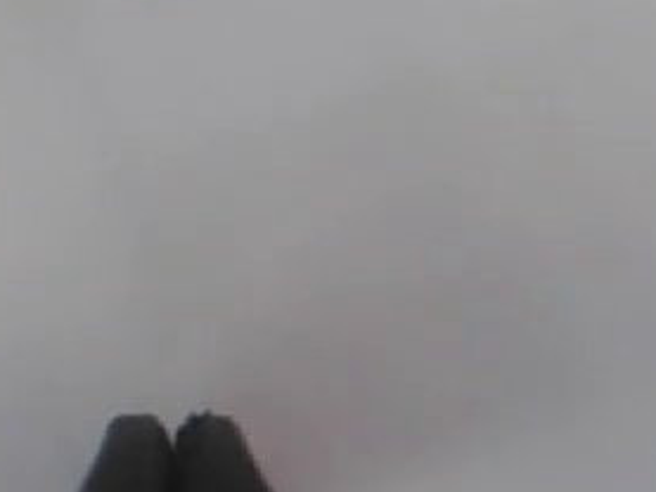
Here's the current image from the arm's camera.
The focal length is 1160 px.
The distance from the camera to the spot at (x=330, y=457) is 5.5 inches.
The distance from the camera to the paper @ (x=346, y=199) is 5.5 inches.
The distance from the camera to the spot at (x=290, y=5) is 5.3 inches.
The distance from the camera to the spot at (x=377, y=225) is 5.5 inches.
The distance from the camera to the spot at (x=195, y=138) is 5.2 inches.
